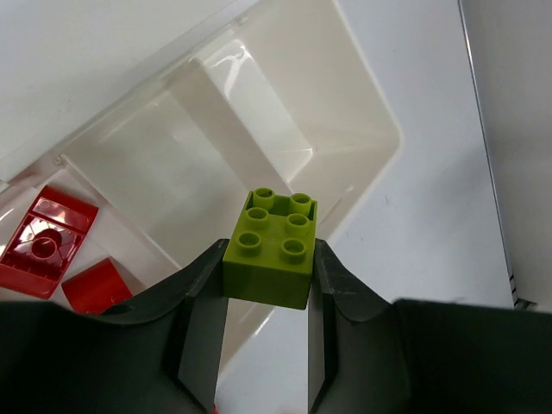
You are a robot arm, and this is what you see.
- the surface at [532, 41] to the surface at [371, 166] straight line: 0.40 m
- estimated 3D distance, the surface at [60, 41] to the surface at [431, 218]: 0.42 m
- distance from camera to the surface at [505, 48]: 0.48 m
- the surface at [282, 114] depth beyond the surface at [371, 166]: 0.05 m
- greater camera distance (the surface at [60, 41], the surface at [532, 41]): The surface at [532, 41]
